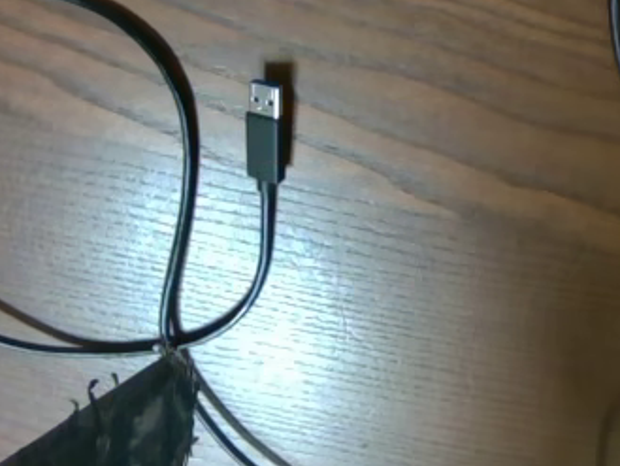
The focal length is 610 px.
Q1. Give me the range from the camera to pixel [413, 14].
A) 57.4 cm
B) 21.9 cm
C) 35.5 cm
D) 93.1 cm
A1. B

Q2. does pixel [383, 99] sit further than 30 cm away from the lens
A) Yes
B) No
A2. B

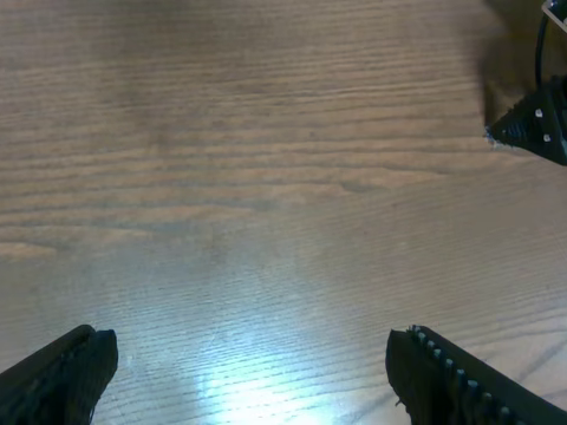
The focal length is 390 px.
Q3. Give me the range from the camera to pixel [375, 350].
A) 24.3 cm
B) 35.7 cm
A3. B

Q4. does pixel [370, 178] sit further than 20 cm away from the lens
A) Yes
B) No
A4. A

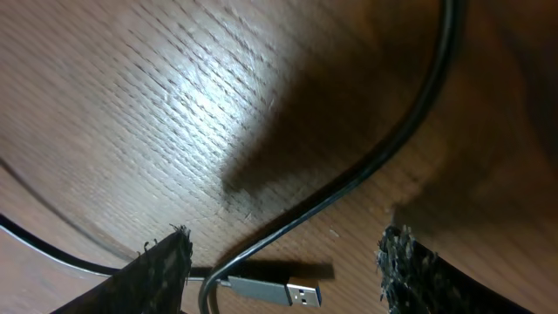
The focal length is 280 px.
Q5. Give me the range from the camera to pixel [427, 301].
A) 17.0 cm
B) 6.5 cm
C) 10.5 cm
A5. B

Q6. does pixel [425, 235] sit further than 4 cm away from the lens
A) Yes
B) No
A6. A

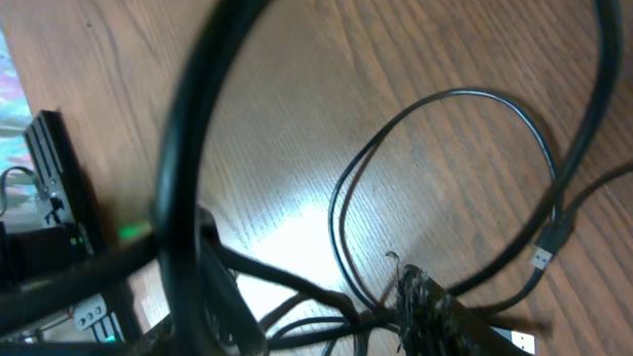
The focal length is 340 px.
Q7. Give me the range from the camera to pixel [128, 80].
A) 21.0 cm
B) 41.1 cm
A7. B

Q8. does pixel [626, 168] sit further than 10 cm away from the lens
A) Yes
B) No
A8. A

